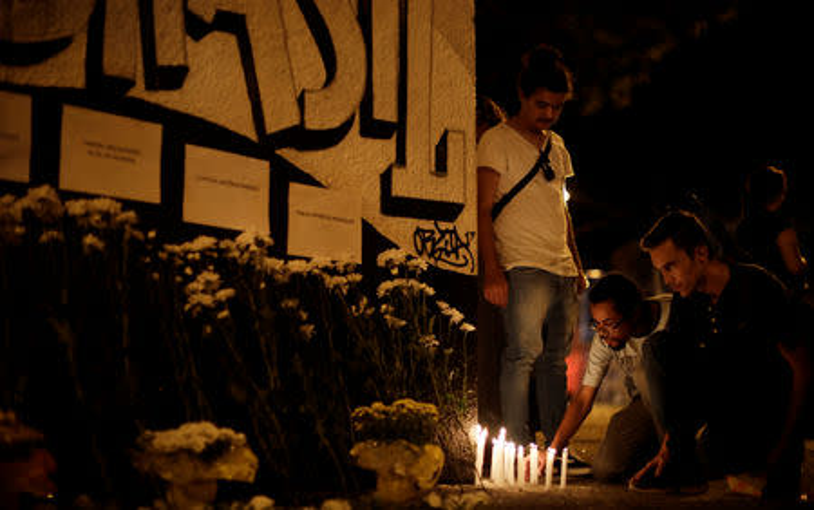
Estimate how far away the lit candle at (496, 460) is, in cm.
456.4
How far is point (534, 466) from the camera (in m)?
4.56
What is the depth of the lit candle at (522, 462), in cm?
452.0
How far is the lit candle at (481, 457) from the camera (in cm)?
462.1
